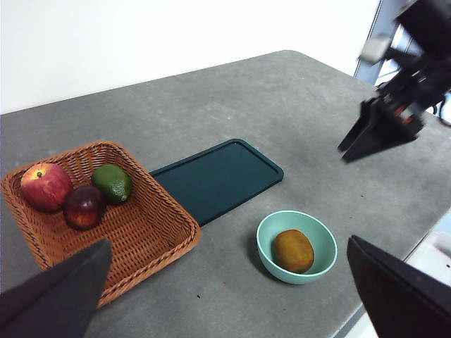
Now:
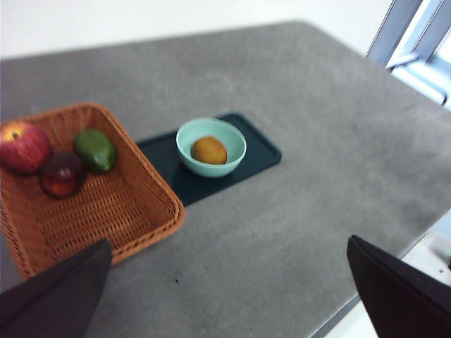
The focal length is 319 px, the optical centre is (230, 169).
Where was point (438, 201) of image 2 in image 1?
[437, 201]
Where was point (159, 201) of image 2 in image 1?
[175, 223]
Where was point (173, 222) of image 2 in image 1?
[190, 239]
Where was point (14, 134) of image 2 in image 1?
[38, 173]
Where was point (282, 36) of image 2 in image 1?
[272, 66]
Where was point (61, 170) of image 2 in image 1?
[84, 202]
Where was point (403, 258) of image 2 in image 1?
[408, 258]
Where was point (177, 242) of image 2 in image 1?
[195, 260]
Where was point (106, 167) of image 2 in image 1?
[124, 197]
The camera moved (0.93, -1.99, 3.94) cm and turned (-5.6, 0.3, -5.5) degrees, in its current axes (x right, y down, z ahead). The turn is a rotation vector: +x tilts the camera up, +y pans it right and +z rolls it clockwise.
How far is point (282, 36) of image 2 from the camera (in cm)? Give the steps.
Match in image 1: (272, 66)
Lens distortion: small
With the camera's turn undone = (272, 66) rotated by (5.6, -0.3, 5.5) degrees = (283, 35)
Disparity in x = 283 - 282 = 1 px, too small to triangulate
Depth ~ 105.5 cm
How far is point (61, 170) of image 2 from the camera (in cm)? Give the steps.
Match in image 1: (84, 202)
Lens distortion: small
With the camera's turn undone = (84, 202) rotated by (5.6, -0.3, 5.5) degrees = (81, 157)
Disparity in x = 81 - 61 = 20 px
Pixels from centre = 81 - 230 = -149 px
Depth = (focal length * move right - pixels from centre * move ahead) / disparity = (319 * 0.93 - (-149) * 3.94) / 20 = (296.67 - (-587.06)) / 20 = 883.73 / 20 = 44.2 cm
